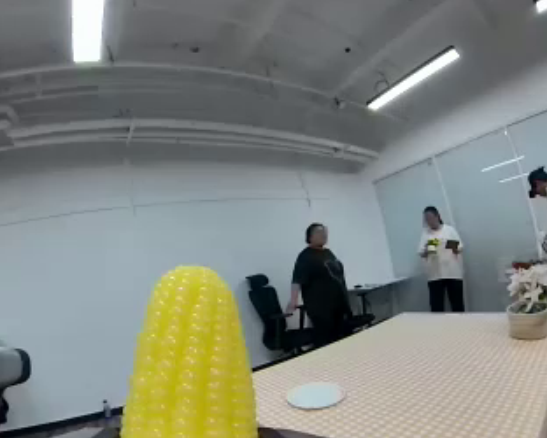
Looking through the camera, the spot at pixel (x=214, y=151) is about 3.39 m away.
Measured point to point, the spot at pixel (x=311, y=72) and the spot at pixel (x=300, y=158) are 1.23 m apart.
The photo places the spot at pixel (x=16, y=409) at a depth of 1.18 m.
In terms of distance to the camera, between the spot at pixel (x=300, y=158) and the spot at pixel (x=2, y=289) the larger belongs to the spot at pixel (x=300, y=158).
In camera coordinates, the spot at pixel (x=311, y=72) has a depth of 3.84 m.
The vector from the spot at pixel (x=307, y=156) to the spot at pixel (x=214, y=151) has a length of 1.60 m.
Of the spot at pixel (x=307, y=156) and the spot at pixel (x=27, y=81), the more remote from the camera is the spot at pixel (x=307, y=156).
